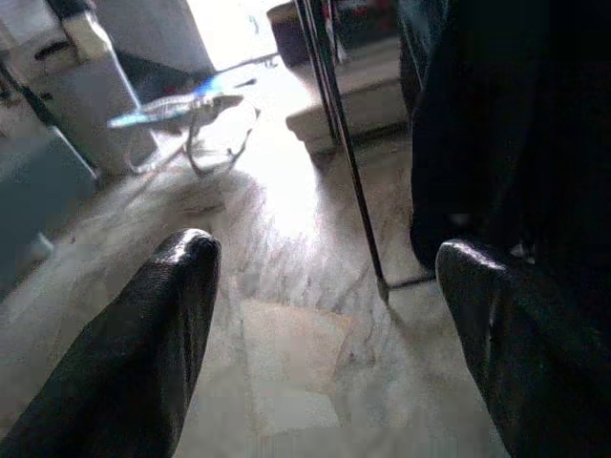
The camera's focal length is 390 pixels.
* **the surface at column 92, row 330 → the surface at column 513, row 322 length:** 71 mm.
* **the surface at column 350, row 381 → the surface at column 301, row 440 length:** 144 mm.
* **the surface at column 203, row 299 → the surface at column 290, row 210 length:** 1162 mm.
